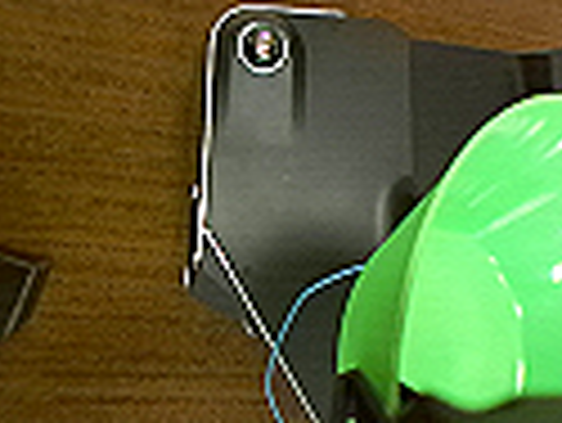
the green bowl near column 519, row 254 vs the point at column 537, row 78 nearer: green bowl near column 519, row 254
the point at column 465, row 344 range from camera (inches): 7.5
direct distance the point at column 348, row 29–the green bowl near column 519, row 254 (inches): 13.9
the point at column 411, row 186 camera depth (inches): 17.6
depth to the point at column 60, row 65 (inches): 25.5
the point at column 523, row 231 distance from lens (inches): 7.7
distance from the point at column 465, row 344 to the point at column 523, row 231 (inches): 2.4
